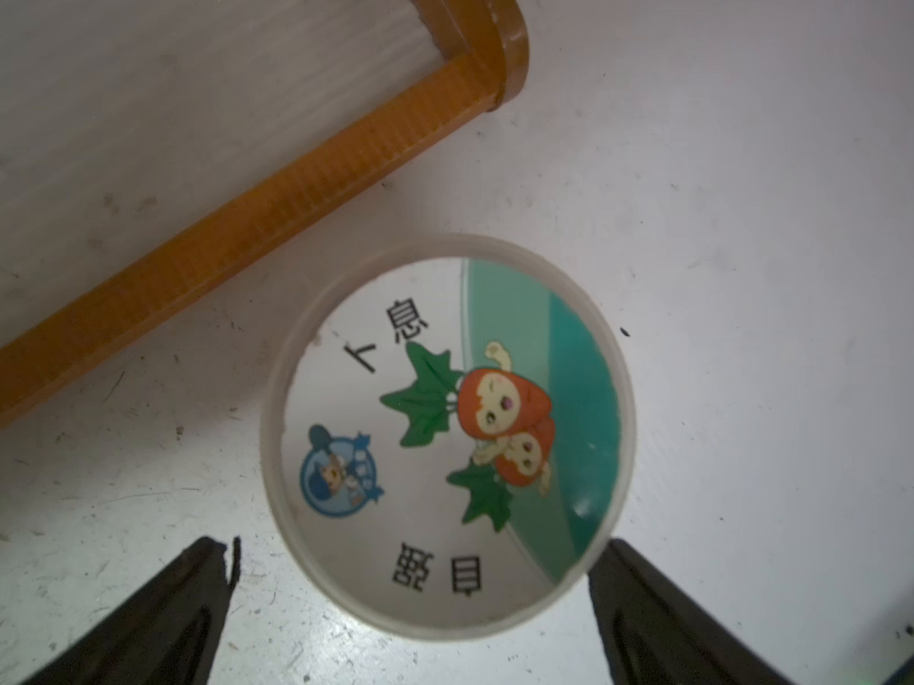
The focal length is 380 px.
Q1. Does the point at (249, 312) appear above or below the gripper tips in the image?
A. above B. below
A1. A

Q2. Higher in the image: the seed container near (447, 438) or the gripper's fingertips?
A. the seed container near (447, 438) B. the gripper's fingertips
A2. A

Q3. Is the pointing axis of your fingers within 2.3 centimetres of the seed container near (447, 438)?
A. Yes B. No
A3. B

